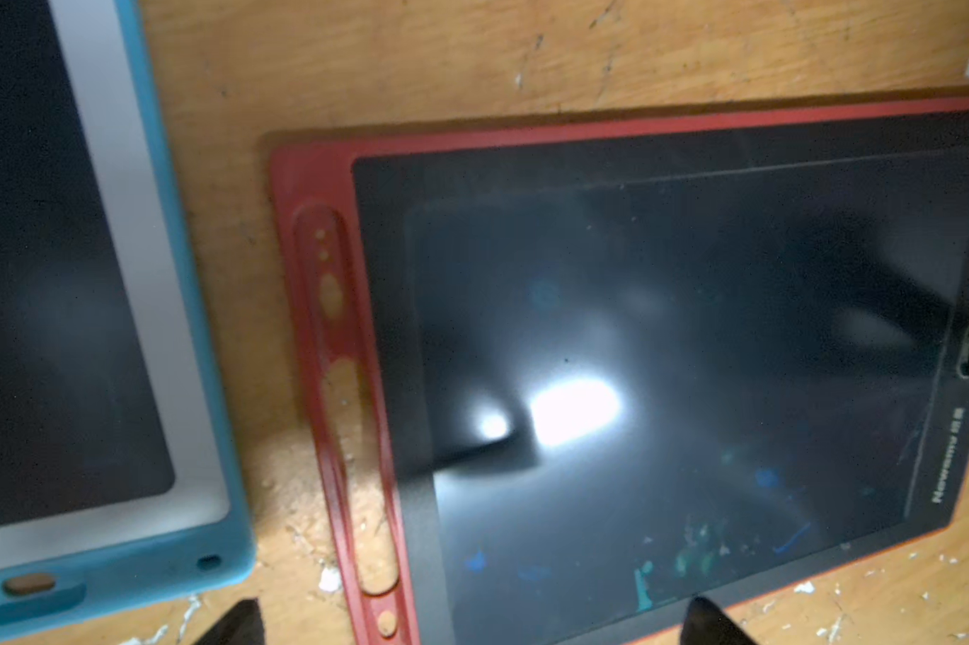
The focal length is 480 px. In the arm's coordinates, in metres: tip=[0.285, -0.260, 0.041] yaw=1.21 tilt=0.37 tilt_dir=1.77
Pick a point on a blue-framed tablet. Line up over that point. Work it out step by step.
Blue-framed tablet: pixel (0, 436)
Spot straight below the gripper: (425, 532)
Offset right in the image: about -0.080 m
Offset up in the image: about 0.037 m
Image right, in the arm's axes = (cos(yaw), sin(yaw)) = (cos(1.21), sin(1.21)) = (0.353, 0.936)
Image up, in the arm's axes = (-sin(yaw), cos(yaw)) = (-0.936, 0.353)
Move = offset right * image right + offset up * image up = -0.080 * (0.353, 0.936) + 0.037 * (-0.936, 0.353) = (-0.063, -0.062) m
Goal = tip + move = (0.285, -0.260) + (-0.063, -0.062) = (0.222, -0.322) m
Distance to move = sqrt((-0.063)^2 + (-0.062)^2) = 0.088 m
Lined up already (within 0.02 m)? 0.088 >= 0.02, so no
